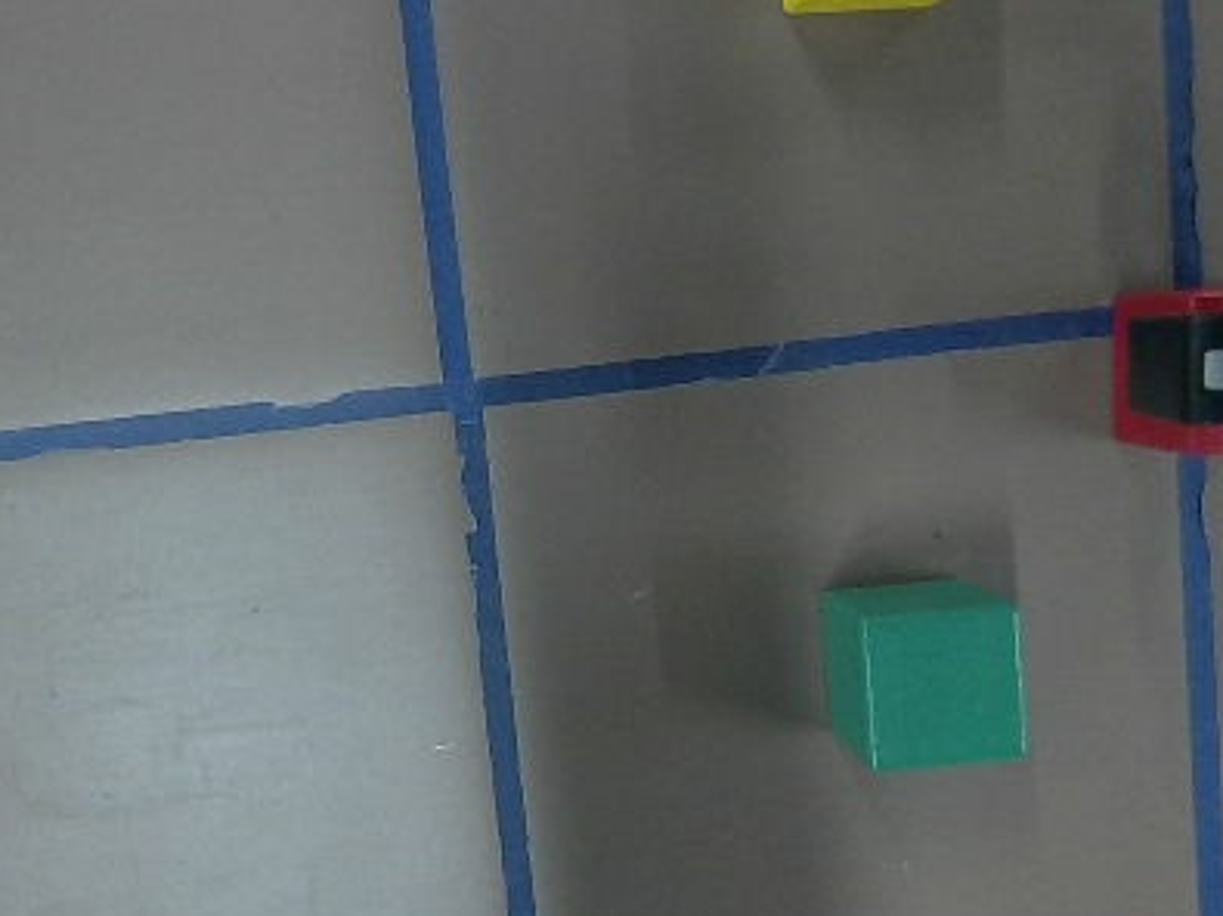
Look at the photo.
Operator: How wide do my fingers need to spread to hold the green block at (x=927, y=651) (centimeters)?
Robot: Maybe 6.0 centimeters.
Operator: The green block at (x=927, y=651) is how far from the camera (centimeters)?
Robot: Estimated at 43.9 centimeters.
